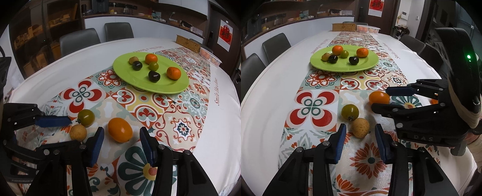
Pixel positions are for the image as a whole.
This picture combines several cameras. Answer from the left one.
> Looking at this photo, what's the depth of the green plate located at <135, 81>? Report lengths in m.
Maybe 0.188 m.
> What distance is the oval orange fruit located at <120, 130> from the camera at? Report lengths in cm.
It's roughly 11.3 cm from the lens.
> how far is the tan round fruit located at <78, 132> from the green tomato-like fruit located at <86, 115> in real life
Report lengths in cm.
They're about 2.8 cm apart.
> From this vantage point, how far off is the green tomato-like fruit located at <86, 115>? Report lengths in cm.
Around 13.0 cm.
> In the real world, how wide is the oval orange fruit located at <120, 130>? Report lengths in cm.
Probably around 3.7 cm.
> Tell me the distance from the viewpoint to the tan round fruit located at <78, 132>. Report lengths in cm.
Depth: 11.3 cm.
